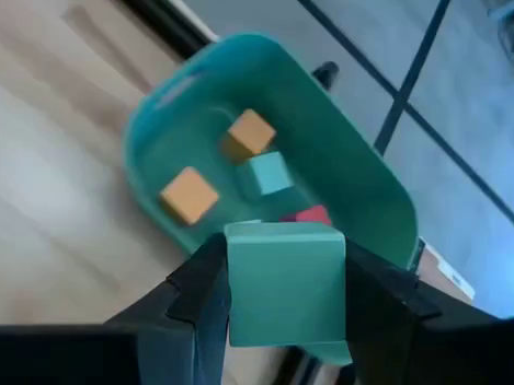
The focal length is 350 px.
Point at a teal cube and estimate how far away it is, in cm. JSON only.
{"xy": [267, 173], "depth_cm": 28.4}
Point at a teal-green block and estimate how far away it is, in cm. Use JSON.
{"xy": [286, 266], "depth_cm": 9.1}
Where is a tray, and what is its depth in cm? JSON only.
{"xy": [331, 167], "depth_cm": 30.0}
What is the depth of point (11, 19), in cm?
24.3
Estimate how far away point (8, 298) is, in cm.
20.9
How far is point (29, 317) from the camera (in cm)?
21.1
